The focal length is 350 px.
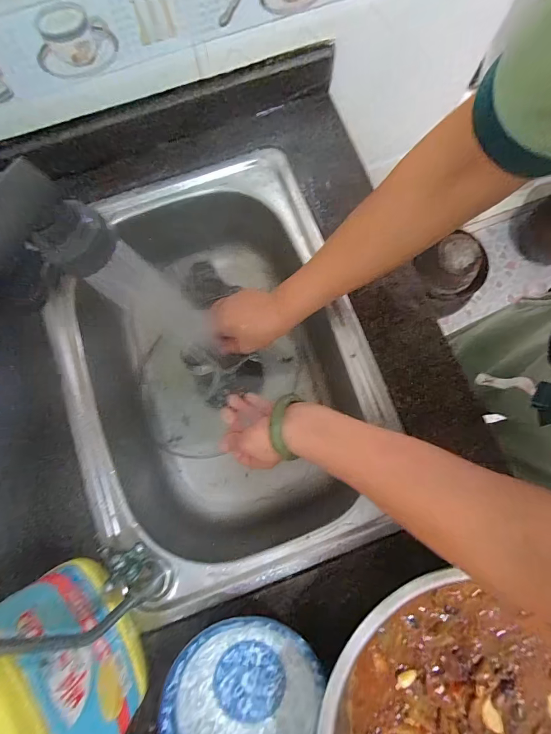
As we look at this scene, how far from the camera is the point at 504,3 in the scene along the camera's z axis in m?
0.483

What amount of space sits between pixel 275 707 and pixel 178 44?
2.305 ft

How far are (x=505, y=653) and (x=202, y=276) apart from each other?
0.592m

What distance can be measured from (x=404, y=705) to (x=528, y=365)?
378mm

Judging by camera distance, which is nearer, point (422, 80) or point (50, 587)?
point (50, 587)

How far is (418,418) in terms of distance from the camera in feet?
1.301

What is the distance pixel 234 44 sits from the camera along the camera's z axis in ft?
1.326

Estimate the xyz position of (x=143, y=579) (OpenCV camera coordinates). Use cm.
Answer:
(-13.4, 21.7, 35.2)

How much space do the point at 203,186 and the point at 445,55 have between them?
436 mm

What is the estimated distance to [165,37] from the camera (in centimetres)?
37.3

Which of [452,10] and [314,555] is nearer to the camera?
[314,555]

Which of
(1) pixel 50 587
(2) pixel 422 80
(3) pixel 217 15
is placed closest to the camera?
(1) pixel 50 587

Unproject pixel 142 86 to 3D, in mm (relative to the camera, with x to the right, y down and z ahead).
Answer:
(-157, -330, 406)

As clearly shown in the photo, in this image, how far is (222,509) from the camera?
503 mm

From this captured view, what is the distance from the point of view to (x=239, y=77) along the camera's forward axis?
43.2 cm

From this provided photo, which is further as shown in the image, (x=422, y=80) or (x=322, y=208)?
(x=422, y=80)

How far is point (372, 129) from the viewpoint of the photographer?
2.075ft

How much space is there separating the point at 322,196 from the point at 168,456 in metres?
0.431

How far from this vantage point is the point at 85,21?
33.2 centimetres

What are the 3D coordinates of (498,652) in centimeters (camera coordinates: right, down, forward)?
(21.4, 27.3, 33.1)

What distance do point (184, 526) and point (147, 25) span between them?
22.93 inches

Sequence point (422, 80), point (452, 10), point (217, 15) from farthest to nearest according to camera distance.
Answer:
1. point (422, 80)
2. point (452, 10)
3. point (217, 15)

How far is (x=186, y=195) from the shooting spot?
461 millimetres
